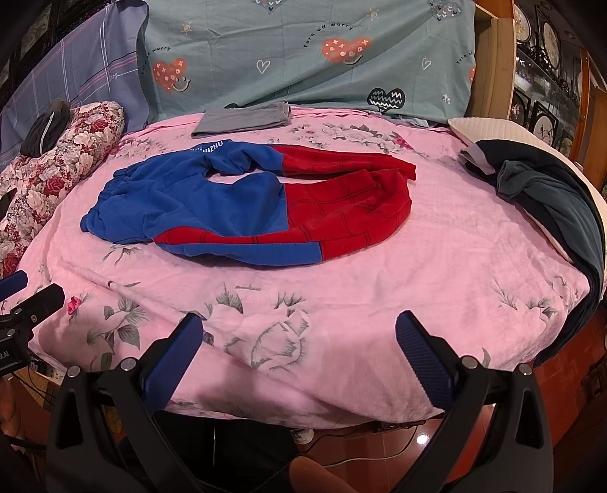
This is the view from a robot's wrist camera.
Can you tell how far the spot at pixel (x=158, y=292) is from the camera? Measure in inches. 7.3 inches.
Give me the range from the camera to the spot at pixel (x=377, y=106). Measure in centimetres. Around 63.8 centimetres.
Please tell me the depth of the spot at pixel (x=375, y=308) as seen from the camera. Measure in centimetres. Around 17.3 centimetres.
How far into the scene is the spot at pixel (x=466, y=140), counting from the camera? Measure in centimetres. Somewhere near 57.0 centimetres.
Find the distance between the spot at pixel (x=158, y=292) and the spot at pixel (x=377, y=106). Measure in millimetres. Around 782 millimetres.
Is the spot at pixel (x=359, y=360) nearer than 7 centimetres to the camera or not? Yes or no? no
